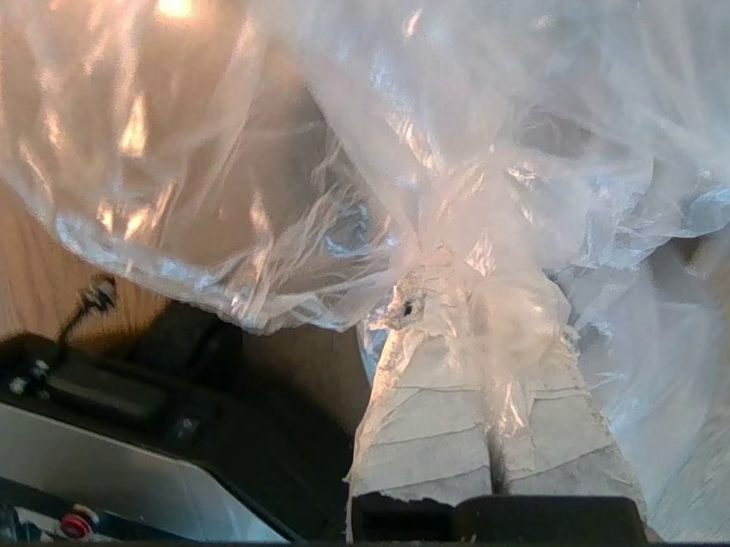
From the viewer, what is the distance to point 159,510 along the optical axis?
1.524 feet

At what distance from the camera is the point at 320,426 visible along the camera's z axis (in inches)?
25.23

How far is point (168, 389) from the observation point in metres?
0.493

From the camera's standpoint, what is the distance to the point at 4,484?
20.12 inches

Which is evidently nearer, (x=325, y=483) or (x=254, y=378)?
(x=325, y=483)

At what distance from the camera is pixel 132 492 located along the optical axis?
0.462m

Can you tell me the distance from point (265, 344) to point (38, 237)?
1.031 feet

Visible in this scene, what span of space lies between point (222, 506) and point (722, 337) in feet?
1.697

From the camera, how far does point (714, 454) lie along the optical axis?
595 millimetres

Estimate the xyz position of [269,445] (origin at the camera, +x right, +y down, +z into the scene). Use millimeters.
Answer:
(-85, 155, 491)

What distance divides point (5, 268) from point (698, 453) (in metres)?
0.910

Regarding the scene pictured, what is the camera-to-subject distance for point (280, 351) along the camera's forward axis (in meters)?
0.688

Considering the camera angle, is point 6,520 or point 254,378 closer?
point 6,520

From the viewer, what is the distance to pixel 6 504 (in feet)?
1.739

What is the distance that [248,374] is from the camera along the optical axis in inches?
27.92

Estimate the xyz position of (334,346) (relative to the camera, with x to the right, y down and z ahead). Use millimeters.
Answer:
(-35, 90, 657)

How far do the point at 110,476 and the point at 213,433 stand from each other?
88 millimetres

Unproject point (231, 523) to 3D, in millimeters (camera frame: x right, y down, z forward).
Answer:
(-109, 207, 451)

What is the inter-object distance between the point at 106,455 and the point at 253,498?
0.399 feet

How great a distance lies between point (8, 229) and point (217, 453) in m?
0.471
